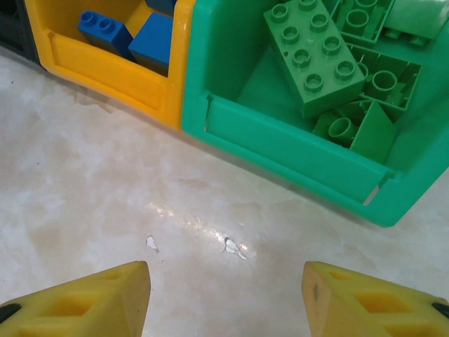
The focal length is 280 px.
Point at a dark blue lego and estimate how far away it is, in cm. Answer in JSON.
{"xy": [106, 33], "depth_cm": 17.7}
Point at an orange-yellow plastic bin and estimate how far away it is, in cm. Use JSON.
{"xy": [67, 55], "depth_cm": 17.8}
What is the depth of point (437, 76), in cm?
13.5
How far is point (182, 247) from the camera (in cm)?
17.2
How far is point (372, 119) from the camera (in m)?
0.141
